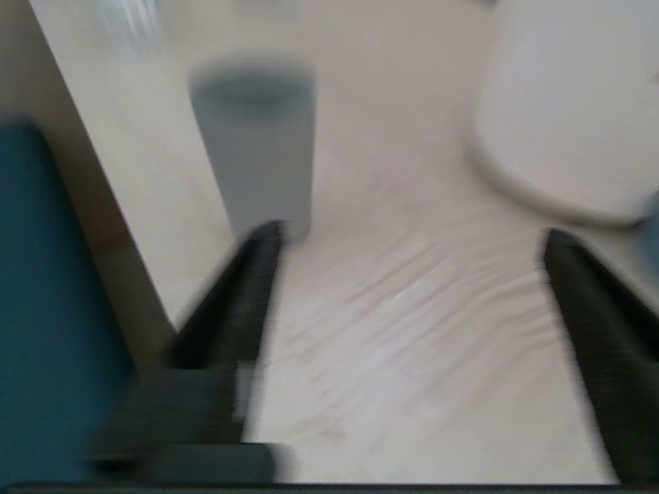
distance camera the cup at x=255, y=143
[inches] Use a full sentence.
The distance between the lens and the cup at x=255, y=143 is 11.3 inches.
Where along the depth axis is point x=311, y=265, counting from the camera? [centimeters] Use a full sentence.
Point x=311, y=265 lies at roughly 34.8 centimeters from the camera.
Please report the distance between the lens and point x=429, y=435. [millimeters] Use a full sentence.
Seen from the camera, point x=429, y=435 lies at a depth of 248 millimeters.
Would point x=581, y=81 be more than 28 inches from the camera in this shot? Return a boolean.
false
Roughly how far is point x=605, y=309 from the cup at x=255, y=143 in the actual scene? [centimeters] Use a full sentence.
distance from point x=605, y=309 to the cup at x=255, y=143 is roughly 23.4 centimeters
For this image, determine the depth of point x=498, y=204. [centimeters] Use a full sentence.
Along the camera's viewing axis, point x=498, y=204 is 39.1 centimeters out.
